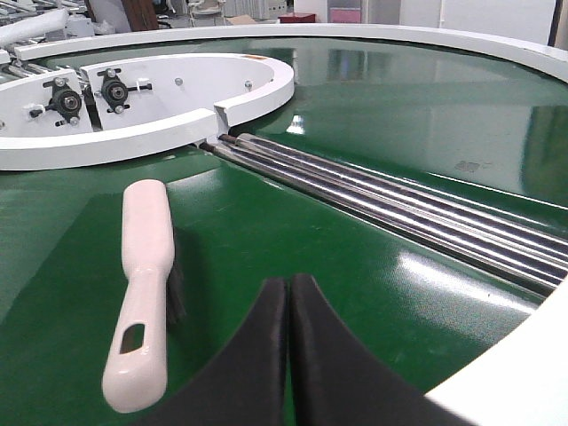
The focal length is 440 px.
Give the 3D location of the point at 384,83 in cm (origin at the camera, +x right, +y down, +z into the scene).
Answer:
(20.6, -23.6, 90.7)

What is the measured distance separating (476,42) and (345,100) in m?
0.51

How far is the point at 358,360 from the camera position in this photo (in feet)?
0.25

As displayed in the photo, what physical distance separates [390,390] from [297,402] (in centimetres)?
3.7

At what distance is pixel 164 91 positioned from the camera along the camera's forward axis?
3.684ft

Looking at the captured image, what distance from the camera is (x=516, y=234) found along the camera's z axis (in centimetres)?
40.6

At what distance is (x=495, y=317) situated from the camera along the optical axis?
1.015ft

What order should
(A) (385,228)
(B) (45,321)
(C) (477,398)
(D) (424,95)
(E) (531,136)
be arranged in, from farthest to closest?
(D) (424,95)
(E) (531,136)
(A) (385,228)
(B) (45,321)
(C) (477,398)

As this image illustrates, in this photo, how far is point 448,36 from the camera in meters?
1.19

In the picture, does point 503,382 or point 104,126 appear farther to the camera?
point 104,126

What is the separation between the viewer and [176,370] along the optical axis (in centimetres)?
29.1

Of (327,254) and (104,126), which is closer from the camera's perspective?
(327,254)

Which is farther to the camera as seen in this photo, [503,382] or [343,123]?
[343,123]

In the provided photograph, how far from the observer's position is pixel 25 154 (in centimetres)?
57.9

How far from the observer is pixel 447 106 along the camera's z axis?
2.451 feet

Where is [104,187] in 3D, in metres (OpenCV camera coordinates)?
(-0.222, -0.013, 0.542)

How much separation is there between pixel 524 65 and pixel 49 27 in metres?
1.73

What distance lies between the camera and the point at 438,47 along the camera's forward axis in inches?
47.79

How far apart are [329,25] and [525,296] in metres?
1.37

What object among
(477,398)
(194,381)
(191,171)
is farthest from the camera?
(191,171)

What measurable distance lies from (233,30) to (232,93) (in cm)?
66.5

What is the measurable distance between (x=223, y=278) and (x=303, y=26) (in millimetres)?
1363

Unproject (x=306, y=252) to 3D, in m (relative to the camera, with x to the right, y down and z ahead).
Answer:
(0.020, 0.049, 0.395)
